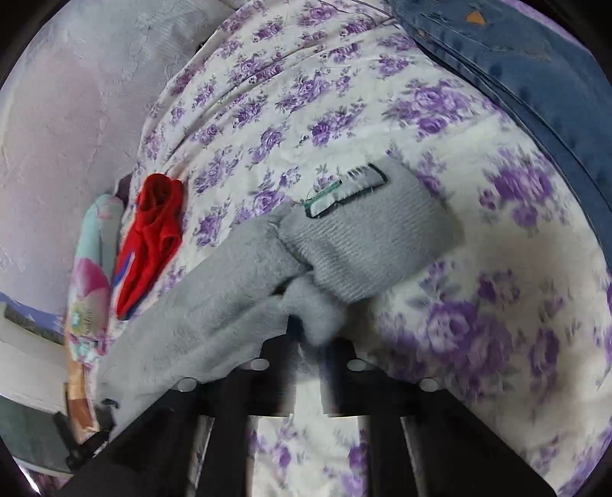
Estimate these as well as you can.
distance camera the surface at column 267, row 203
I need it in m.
0.180 m.
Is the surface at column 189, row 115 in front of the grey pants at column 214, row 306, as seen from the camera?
No.
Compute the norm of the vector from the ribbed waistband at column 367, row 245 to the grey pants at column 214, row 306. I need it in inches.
3.3 in.
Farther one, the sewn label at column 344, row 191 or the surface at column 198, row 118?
The surface at column 198, row 118.
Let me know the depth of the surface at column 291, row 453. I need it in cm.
10.6 cm.
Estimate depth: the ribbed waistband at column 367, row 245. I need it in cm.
10.1 cm.
